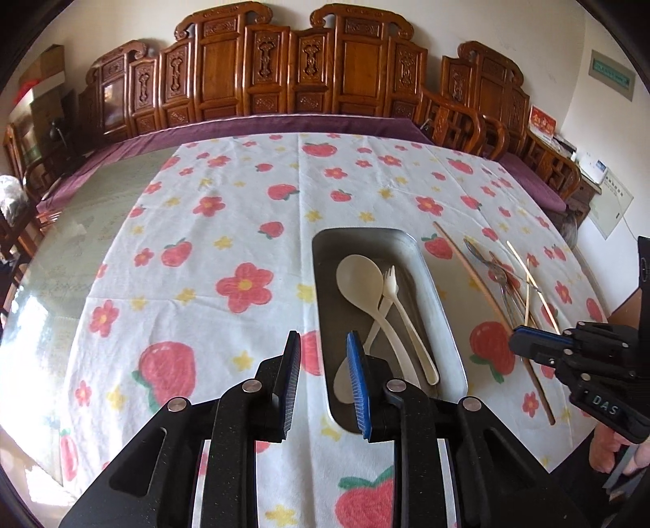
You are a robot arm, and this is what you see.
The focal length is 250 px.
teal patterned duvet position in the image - No teal patterned duvet in view
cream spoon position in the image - (358, 276)
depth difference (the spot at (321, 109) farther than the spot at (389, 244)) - 0.749 m
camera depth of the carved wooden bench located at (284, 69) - 0.887 m
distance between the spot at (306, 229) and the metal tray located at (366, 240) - 0.099 m
